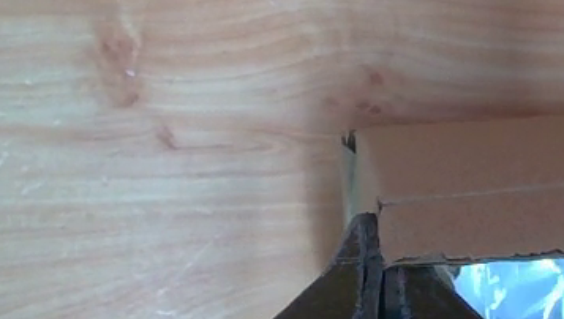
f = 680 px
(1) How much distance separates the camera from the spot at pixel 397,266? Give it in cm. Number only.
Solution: 11.1
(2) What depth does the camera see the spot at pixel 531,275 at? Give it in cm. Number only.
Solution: 24.6
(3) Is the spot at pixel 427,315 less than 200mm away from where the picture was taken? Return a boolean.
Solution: True
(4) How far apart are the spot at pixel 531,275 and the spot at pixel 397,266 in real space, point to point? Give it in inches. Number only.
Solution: 6.2
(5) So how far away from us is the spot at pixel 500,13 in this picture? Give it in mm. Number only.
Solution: 250
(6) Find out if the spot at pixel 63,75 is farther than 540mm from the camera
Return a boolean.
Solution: False
